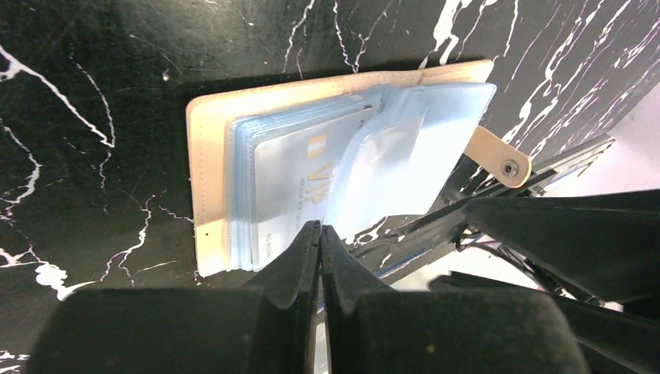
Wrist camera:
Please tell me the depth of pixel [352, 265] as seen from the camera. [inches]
That's 3.8 inches.

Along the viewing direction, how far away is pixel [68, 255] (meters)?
Estimated at 0.118 meters.

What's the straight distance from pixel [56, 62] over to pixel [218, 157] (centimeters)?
Roughly 5.0 centimeters.

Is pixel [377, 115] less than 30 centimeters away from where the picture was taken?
Yes.

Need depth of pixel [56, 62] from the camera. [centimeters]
About 7.7 centimeters from the camera.

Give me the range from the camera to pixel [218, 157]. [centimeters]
Depth: 11.5 centimeters.

